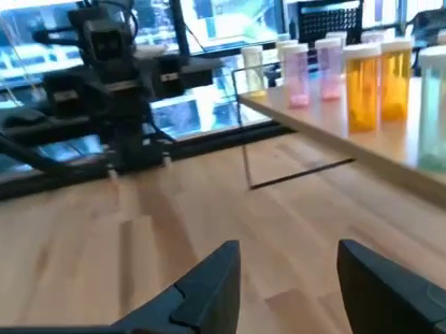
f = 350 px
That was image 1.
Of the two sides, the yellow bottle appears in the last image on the right.
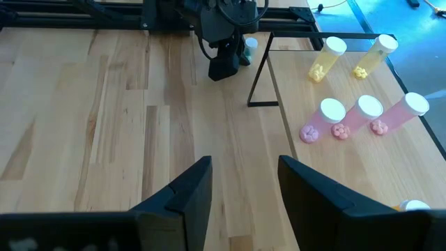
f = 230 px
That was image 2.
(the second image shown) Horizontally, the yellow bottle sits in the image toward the right.
